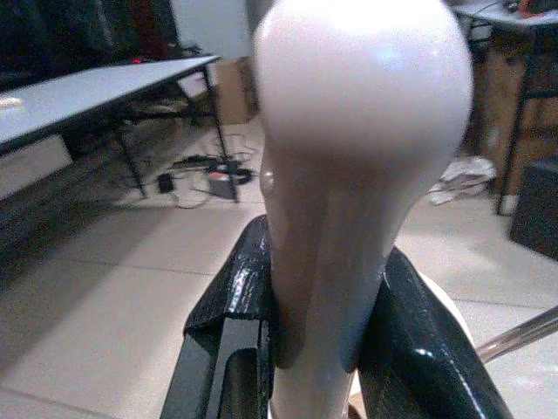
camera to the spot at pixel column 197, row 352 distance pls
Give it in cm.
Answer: 6.0
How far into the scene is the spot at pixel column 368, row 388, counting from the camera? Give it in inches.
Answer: 2.7
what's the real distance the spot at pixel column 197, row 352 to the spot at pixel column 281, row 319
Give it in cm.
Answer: 1.6
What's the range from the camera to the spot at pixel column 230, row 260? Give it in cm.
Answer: 7.3
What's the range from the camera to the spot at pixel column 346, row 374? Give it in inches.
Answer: 3.0
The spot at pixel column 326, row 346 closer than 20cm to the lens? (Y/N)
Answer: Y
